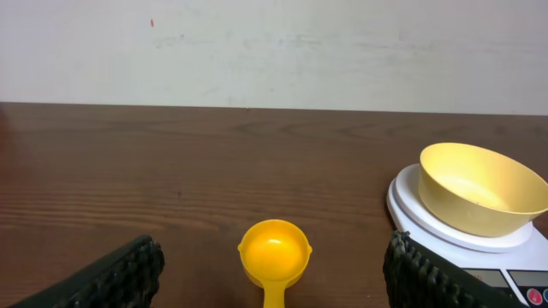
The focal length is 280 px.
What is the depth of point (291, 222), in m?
0.328
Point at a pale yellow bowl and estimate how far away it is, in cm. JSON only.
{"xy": [482, 192], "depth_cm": 32.3}
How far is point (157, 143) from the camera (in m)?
0.464
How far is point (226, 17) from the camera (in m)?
0.516
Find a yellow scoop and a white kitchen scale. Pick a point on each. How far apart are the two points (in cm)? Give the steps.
Yellow scoop: at (275, 248), depth ≈ 28.1 cm
White kitchen scale: at (505, 260), depth ≈ 26.6 cm
Offset in the image plane ≈ 22.3 cm
Depth offset = 28.1 − 26.6 = 1.5 cm
Total distance = √(offset in the image plane² + depth offset²) = √(22.3² + 1.5²) = 22.4 cm
